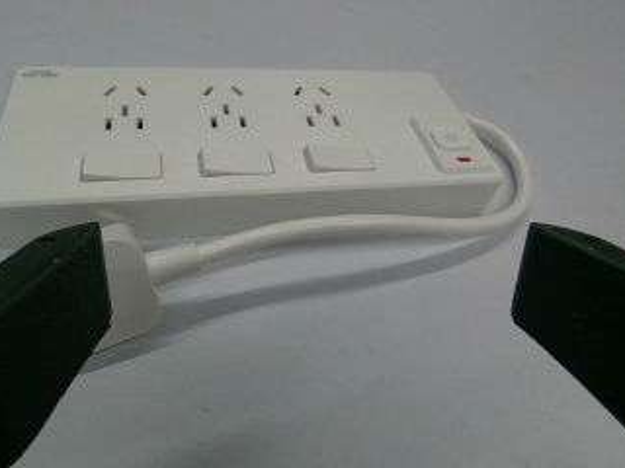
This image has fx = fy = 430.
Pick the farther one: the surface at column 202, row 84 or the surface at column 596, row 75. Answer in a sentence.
It would be the surface at column 596, row 75.
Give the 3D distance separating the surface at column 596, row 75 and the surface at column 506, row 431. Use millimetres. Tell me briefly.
approx 292 millimetres
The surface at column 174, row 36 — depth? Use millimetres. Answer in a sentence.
Its depth is about 266 millimetres.
